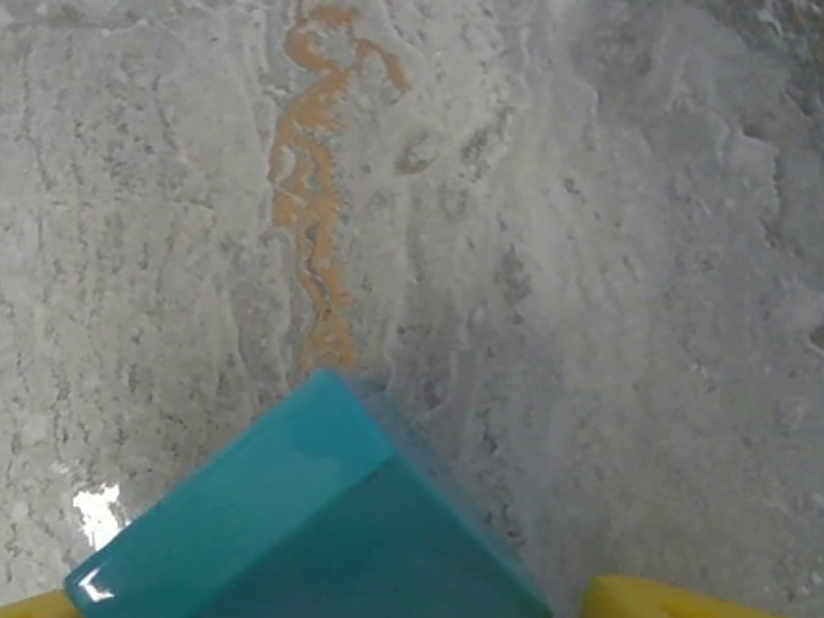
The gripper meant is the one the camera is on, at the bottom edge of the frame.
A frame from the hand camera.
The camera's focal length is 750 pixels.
[INFO] the rust-coloured vein @ (324, 158) sideways correction: left by 3 millimetres
[INFO] lateral gap from the jaws to the light blue plastic brick @ (314, 592): left by 3 millimetres
[INFO] required vertical TCP shift to the light blue plastic brick @ (314, 592), wrist frame: up by 20 millimetres
[INFO] forward gripper travel left to the rust-coloured vein @ (324, 158): 48 millimetres
[INFO] the rust-coloured vein @ (324, 158) vertical alignment error from the gripper's centerline, hand camera: up by 46 millimetres
